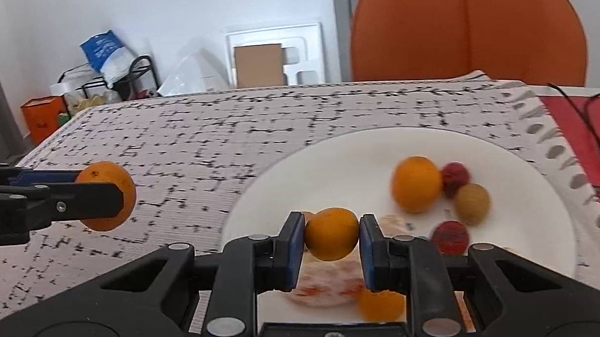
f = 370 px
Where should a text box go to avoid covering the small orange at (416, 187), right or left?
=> left
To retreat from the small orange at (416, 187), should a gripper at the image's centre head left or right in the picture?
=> left
